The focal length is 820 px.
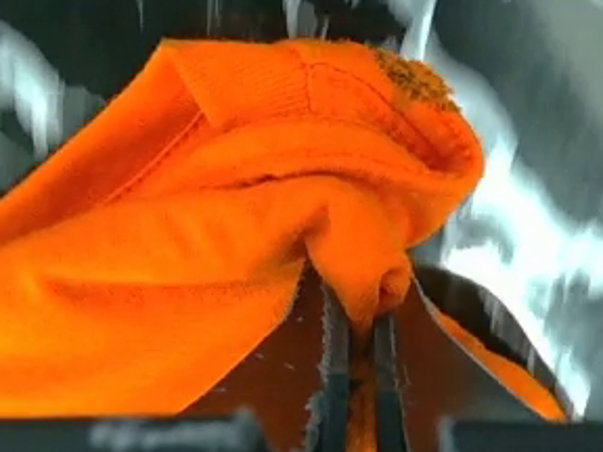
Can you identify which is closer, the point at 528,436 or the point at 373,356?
the point at 528,436

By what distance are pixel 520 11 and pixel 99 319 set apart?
0.093 meters

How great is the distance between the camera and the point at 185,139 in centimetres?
14.5

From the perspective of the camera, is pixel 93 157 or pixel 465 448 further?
pixel 93 157

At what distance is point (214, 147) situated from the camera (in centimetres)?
14.0

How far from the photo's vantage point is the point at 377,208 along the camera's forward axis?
13.7 centimetres

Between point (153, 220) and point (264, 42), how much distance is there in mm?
37

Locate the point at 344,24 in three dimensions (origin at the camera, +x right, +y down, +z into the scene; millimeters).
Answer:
(8, -36, 143)

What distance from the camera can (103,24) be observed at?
14.5 cm

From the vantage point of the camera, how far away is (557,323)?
16.5cm

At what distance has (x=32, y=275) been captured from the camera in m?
0.149

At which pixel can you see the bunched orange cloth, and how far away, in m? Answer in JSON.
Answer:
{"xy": [218, 245], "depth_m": 0.143}

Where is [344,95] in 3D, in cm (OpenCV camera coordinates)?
(0.7, -2.2, 13.6)

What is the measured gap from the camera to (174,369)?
15.4cm

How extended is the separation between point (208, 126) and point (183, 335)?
3.8 cm

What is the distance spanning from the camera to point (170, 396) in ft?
0.509
